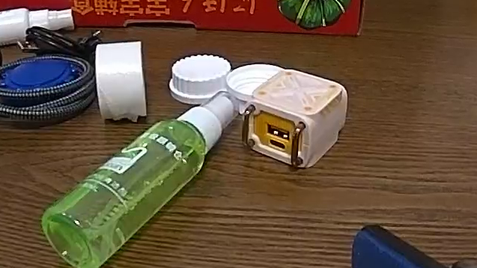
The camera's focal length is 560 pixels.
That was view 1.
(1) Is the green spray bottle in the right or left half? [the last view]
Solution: left
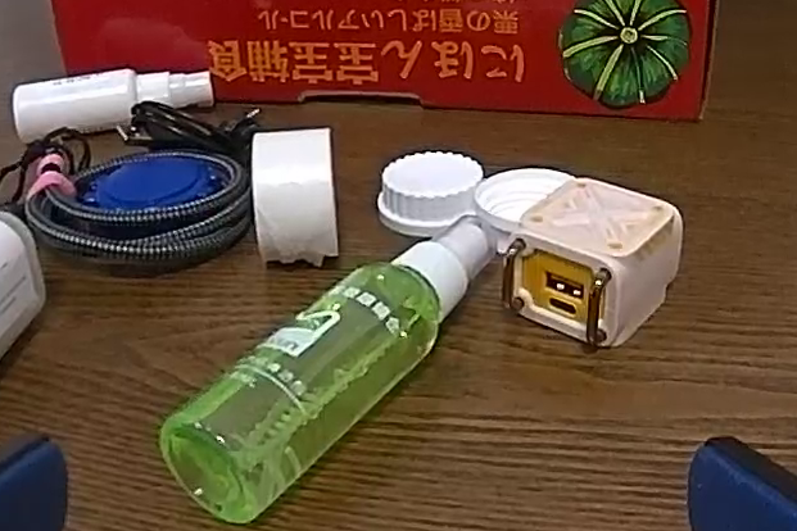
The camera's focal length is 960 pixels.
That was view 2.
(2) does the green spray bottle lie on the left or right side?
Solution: left
